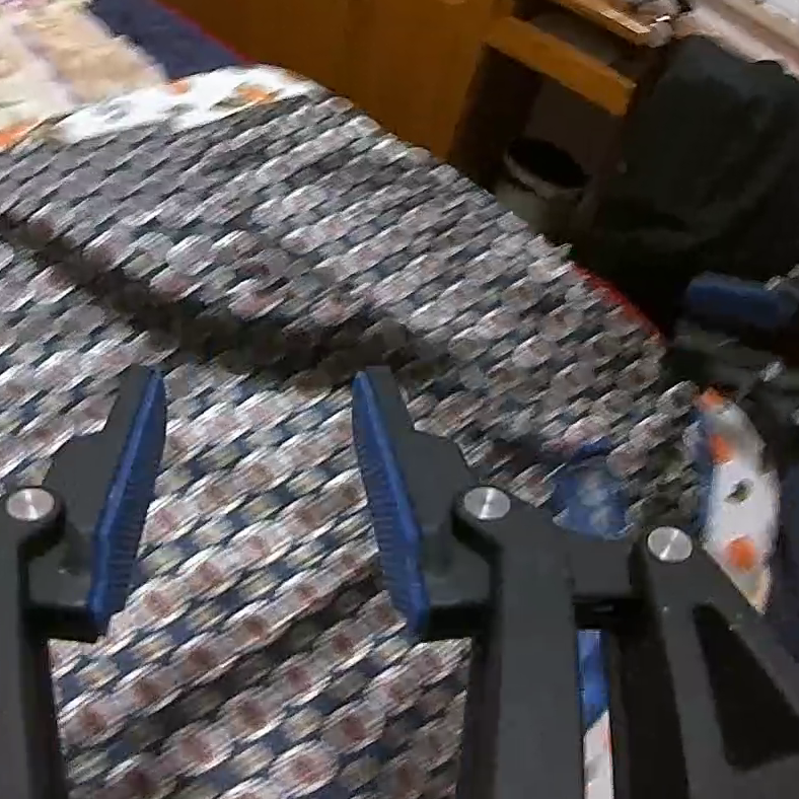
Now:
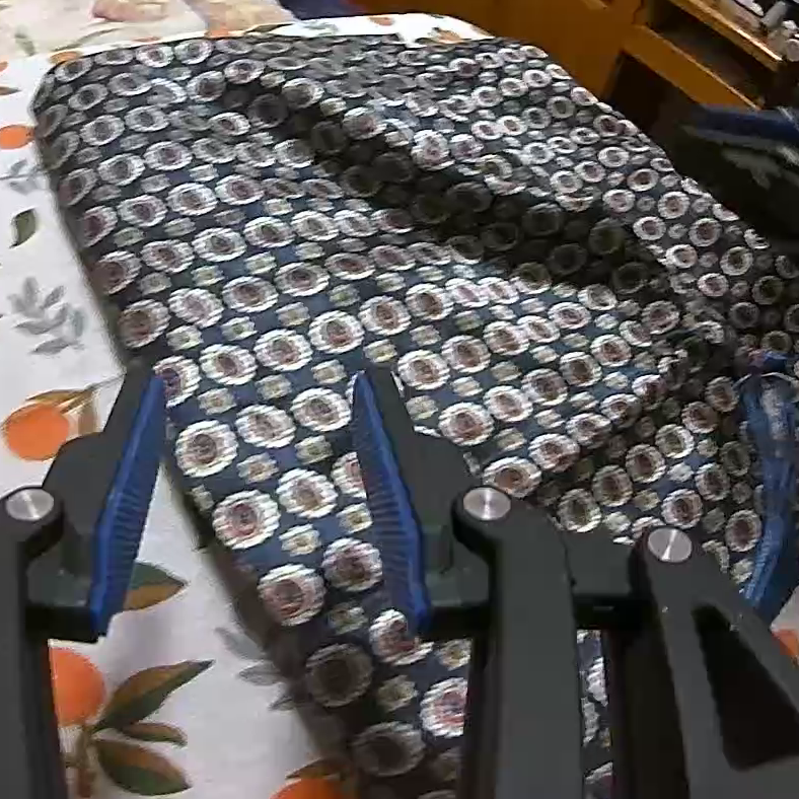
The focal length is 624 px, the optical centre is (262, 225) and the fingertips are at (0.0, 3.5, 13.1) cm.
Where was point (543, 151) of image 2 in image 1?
[336, 225]
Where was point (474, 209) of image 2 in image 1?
[228, 330]
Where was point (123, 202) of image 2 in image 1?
out of view
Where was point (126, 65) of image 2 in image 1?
out of view
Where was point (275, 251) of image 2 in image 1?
[18, 408]
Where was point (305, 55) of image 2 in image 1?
[65, 168]
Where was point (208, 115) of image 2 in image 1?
out of view
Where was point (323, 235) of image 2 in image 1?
[68, 384]
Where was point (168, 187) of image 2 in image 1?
out of view
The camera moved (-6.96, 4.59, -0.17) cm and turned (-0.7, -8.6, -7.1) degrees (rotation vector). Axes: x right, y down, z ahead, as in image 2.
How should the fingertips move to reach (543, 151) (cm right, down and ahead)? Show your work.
Match in image 1: (336, 225)
Lens distortion: too large to triangulate
Estimated depth ≈ 30.5 cm
Right of the camera ≈ 14.9 cm
Down from the camera ≈ -3.9 cm
Offset = (right, down, depth) - fingertips = (14.9, -3.9, 30.5) - (0.0, 3.5, 13.1) = (14.9, -7.4, 17.4) cm
Between the fingers? no
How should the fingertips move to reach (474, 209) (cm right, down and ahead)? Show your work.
Match in image 1: (228, 330)
Lens distortion: small
Without the rotation = (228, 330) rotated by (0.7, 8.6, 7.1) degrees = (309, 323)
Shift in x = 309 - 474 = -165 px
Pixels from centre = 309 - 262 = 47 px
Depth = (focal length * move right - pixels from centre * move ahead) / shift = (624 * (-6.96) - 47 * (-0.17)) / (-165) = (-4343.04 - (-7.99)) / (-165) = -4335.05 / (-165) = 26.3 cm
Right of the camera ≈ 9.3 cm
Down from the camera ≈ -0.7 cm
Offset = (right, down, depth) - fingertips = (9.3, -0.7, 26.3) - (0.0, 3.5, 13.1) = (9.3, -4.2, 13.2) cm
Between the fingers? no
